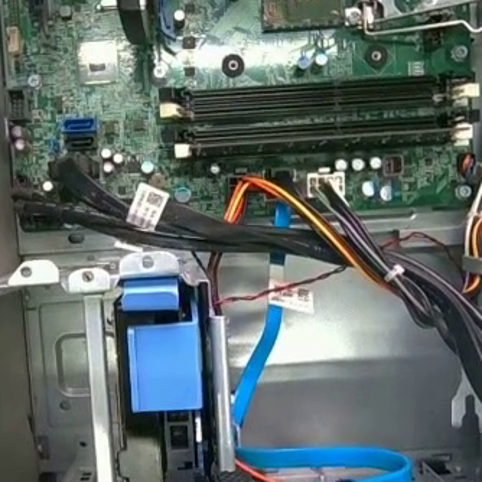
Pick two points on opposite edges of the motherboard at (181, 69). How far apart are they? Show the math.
Actual size ≈ 24.7 cm
Opposite edges: (6, 69), (471, 69)
Apparent size = 471 − 6 = 465 px
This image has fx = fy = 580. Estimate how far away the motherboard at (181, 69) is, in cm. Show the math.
Distance = focal length × actual size / apparent size = 580 × 24.7 / 465 = 30.8 cm
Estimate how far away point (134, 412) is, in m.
0.175
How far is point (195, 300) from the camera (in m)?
0.184
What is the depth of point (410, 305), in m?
0.254
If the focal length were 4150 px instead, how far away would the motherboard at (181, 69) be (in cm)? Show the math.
Distance = focal length × actual size / apparent size = 4150 × 24.7 / 465 = 220.4 cm
